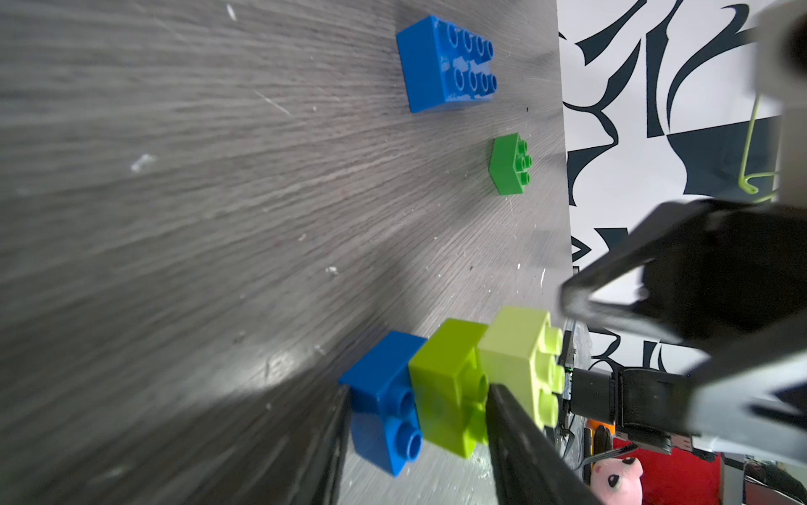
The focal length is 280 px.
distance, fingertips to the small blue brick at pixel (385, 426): 2 cm
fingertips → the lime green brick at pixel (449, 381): 2 cm
